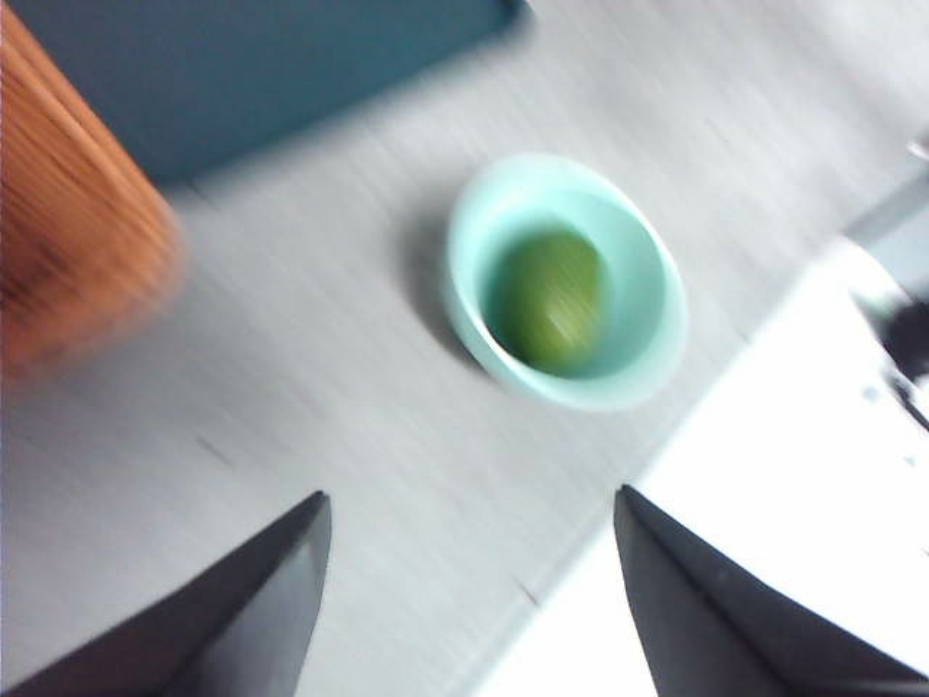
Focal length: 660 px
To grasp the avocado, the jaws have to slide right.
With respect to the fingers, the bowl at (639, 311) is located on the right.
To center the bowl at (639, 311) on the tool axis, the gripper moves 0.084m to the right and 0.031m down.
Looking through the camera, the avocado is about 0.315m away.
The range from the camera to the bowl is 0.344m.
